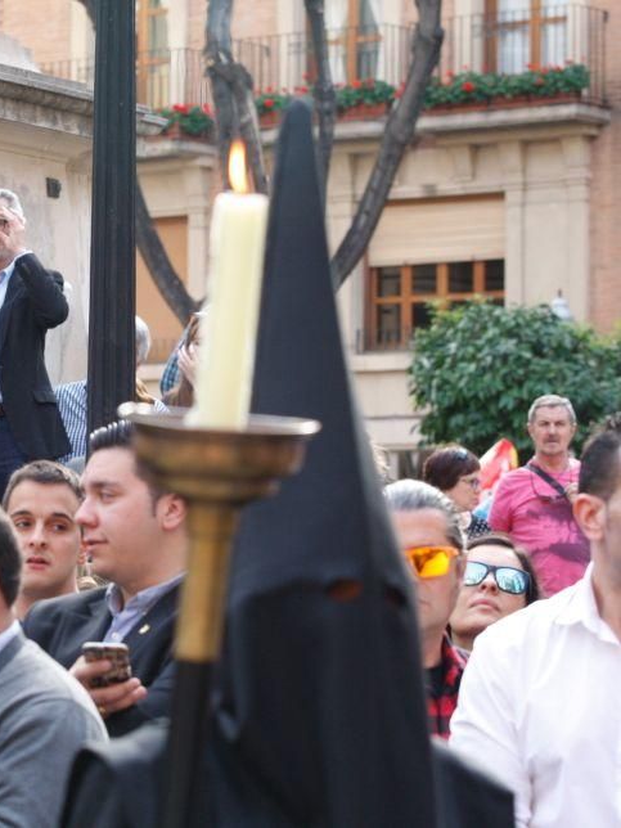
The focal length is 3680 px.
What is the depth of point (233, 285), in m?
3.04
